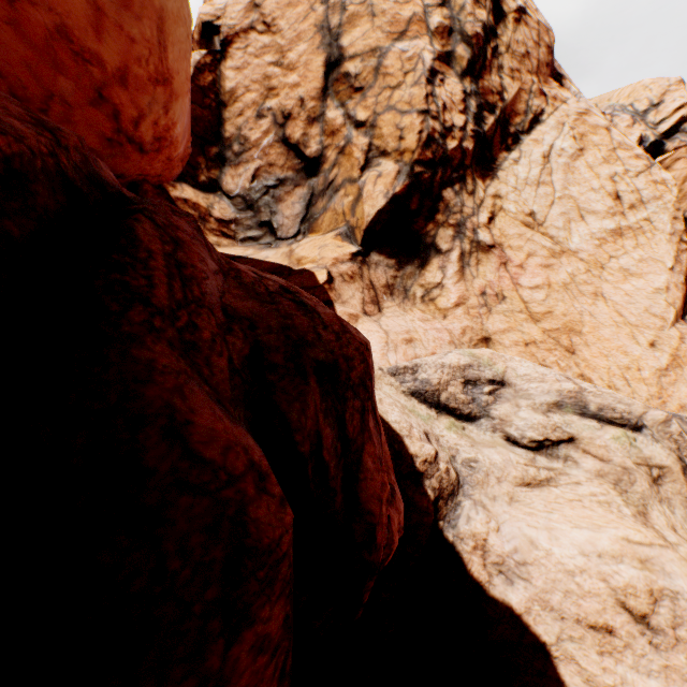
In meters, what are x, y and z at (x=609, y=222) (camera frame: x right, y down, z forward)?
(11.95, -5.43, 15.45)

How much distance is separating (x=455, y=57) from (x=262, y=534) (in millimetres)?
19286

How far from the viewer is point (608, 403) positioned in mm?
6578

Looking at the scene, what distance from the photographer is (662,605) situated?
450cm

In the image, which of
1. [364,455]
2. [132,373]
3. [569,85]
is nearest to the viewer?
[132,373]

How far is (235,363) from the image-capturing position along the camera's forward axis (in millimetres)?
2594

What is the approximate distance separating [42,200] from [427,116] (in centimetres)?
1453

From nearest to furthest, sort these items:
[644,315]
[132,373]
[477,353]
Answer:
[132,373], [477,353], [644,315]

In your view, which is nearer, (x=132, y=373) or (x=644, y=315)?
(x=132, y=373)

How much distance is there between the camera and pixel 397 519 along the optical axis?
3828 mm

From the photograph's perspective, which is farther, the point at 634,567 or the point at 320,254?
the point at 320,254

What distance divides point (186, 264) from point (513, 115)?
1948cm

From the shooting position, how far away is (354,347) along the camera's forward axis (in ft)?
10.9

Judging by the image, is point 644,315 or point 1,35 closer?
point 1,35

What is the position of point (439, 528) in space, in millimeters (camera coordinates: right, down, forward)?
(1711, 3298, 6117)

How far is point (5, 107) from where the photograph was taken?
2.10m

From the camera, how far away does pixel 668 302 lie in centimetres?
1324

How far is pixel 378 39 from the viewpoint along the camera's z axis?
14273 mm

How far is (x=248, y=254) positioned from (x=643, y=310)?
1512 cm

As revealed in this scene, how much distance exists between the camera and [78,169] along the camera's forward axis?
2477mm

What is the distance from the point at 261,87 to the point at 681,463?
63.5ft

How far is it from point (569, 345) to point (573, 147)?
10904mm

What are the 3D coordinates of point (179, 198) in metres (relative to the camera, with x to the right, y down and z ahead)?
(-6.25, -5.55, 13.12)
